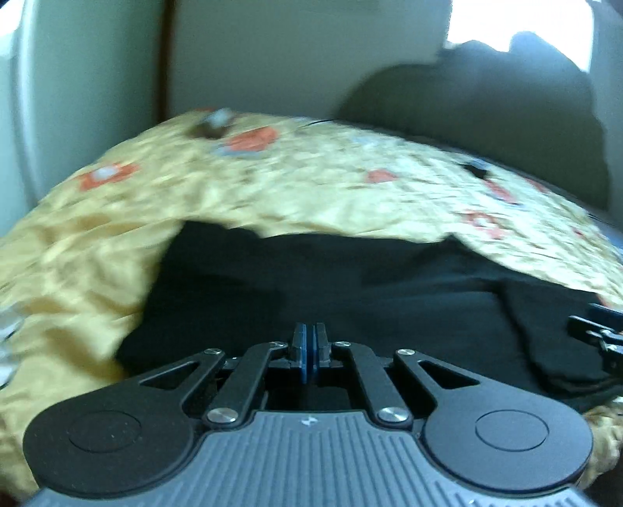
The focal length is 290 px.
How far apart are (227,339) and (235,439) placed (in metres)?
0.120

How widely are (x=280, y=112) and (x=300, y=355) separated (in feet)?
4.055

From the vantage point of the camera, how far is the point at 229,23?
88.7cm

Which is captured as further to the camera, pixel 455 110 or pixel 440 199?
pixel 455 110

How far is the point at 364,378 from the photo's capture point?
75 millimetres

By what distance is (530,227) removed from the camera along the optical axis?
0.460m

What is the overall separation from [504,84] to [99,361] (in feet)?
5.323

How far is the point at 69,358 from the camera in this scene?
13.7 cm

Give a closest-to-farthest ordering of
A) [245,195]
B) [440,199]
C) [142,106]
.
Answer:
[245,195], [440,199], [142,106]

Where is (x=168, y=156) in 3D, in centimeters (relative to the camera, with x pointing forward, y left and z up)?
(41.9, 23.2, 16.7)

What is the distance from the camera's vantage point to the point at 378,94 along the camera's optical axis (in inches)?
41.98

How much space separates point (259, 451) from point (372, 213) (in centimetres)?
34.7

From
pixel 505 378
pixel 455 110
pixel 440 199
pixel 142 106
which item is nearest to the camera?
pixel 505 378

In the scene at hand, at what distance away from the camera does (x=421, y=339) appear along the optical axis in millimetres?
202

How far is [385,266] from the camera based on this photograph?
0.856ft

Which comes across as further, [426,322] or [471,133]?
[471,133]

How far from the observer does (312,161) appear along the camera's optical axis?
1.620ft

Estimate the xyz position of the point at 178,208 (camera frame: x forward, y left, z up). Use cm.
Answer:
(30.1, 14.6, 5.6)

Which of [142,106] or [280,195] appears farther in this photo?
[142,106]

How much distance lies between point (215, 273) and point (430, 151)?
76.5 cm

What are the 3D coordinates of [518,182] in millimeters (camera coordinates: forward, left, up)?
(756, -696, 252)

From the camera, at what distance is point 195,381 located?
0.238ft

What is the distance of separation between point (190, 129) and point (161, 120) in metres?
0.745
